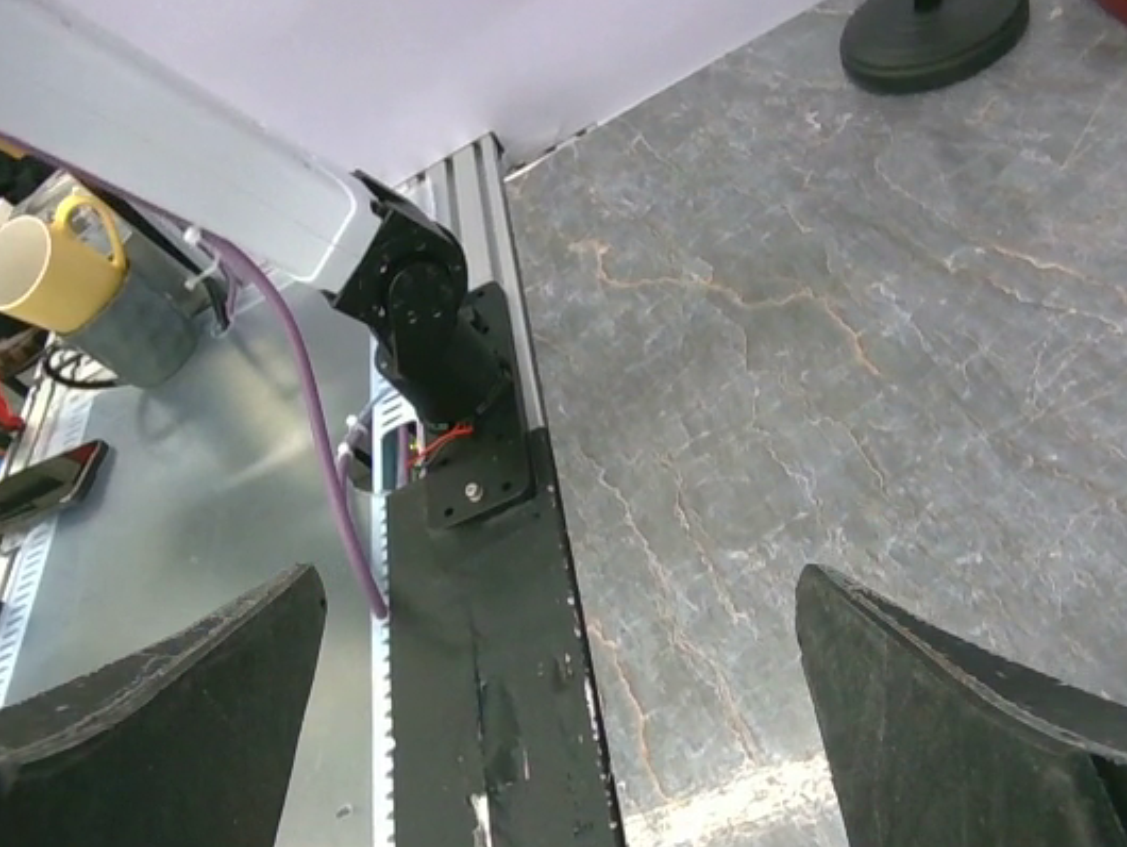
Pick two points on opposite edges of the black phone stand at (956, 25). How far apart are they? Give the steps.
Physical span ≈ 11.2 cm
Opposite edges: (845, 25), (1025, 25)
Apparent span = 1025 - 845 = 180 px
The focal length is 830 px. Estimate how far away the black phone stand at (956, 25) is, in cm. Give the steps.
Depth = focal length · physical span / apparent span = 830 · 11.2 / 180 = 51.6 cm
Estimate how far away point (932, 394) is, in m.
0.402
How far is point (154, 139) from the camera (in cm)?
34.9
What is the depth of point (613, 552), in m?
0.440
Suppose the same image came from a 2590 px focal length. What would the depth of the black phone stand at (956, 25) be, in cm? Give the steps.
Depth = focal length · physical span / apparent span = 2590 · 11.2 / 180 = 161.2 cm
